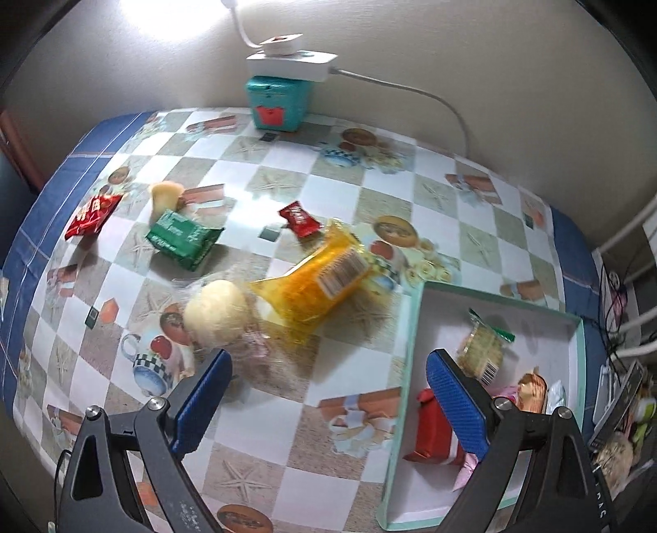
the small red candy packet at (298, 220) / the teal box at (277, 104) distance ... 18.5 cm
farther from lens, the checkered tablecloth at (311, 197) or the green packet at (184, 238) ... the checkered tablecloth
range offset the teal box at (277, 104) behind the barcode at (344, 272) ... 7.3 cm
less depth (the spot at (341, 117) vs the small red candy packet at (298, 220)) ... the small red candy packet at (298, 220)
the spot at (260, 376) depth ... 20.0 cm
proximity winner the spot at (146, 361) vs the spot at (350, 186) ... the spot at (146, 361)
